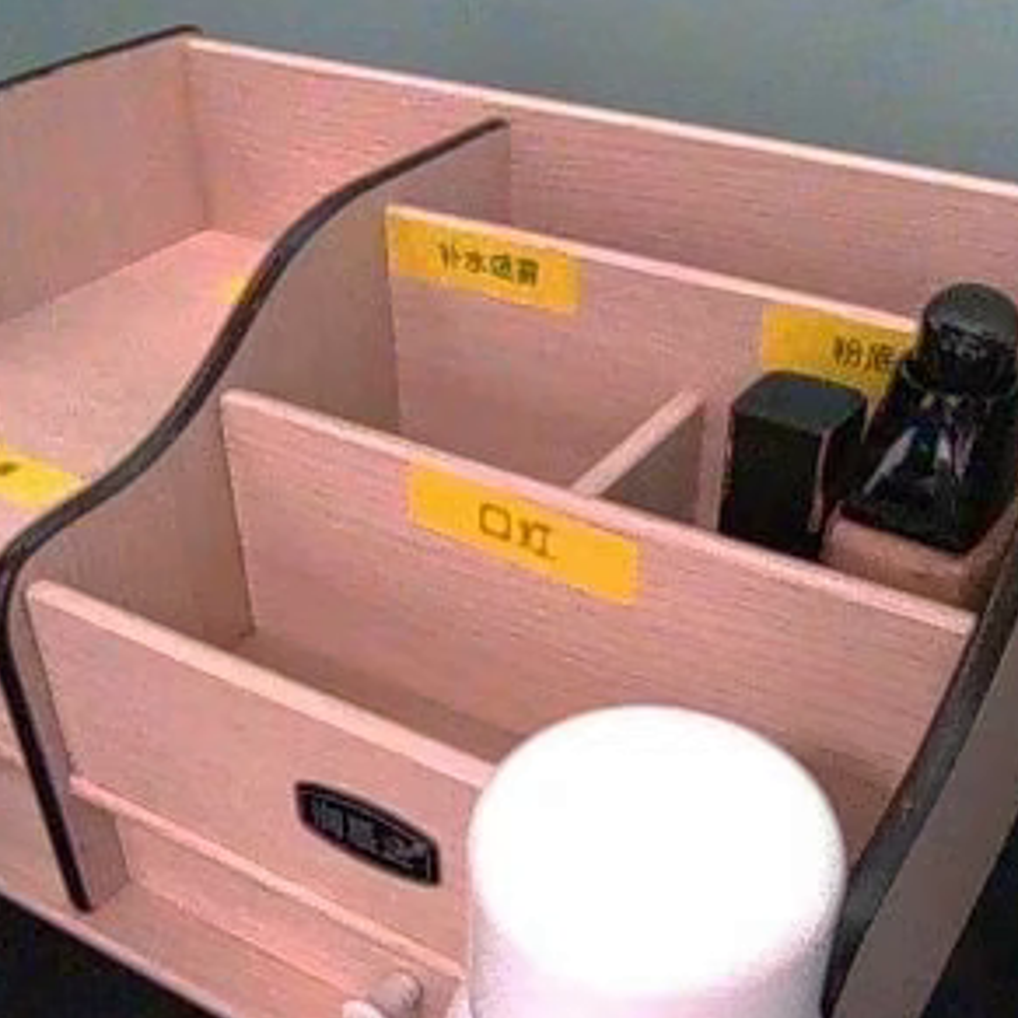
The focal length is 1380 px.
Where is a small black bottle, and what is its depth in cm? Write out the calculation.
Location: (942, 453)
Edges: (914, 537), (998, 292)
Size in pixels = sqrt((998 - 914)**2 + (537 - 292)**2) = 259 px
True size ~ 4.2 cm
Distance = focal length * true size / size in pixels = 1380 * 4.2 / 259 = 22.4 cm
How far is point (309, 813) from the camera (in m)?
0.241
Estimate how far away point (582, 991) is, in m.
0.112
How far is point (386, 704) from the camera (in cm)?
29.9
